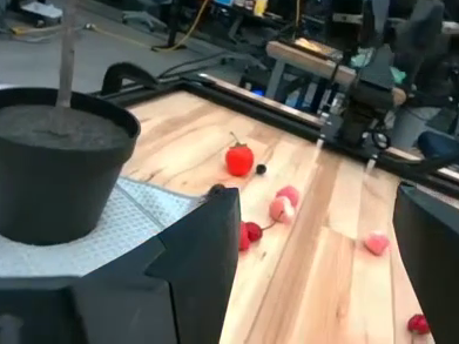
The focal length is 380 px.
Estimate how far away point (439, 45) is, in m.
0.425
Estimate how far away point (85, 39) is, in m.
3.711
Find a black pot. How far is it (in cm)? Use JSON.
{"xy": [48, 161], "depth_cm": 26.3}
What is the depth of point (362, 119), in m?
0.745
